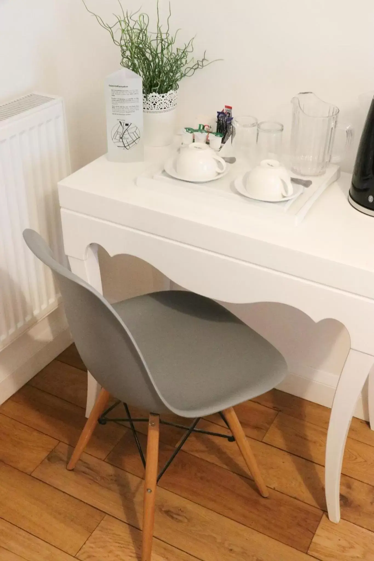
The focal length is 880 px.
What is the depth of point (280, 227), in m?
1.816
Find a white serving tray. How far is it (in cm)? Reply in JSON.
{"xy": [242, 202], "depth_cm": 187.5}
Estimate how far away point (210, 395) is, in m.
1.829
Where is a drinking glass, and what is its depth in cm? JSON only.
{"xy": [245, 136], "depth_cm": 206.8}
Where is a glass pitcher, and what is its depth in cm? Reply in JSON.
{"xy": [314, 134], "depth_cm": 199.2}
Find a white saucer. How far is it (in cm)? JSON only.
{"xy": [245, 193], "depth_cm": 188.9}
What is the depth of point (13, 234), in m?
2.157
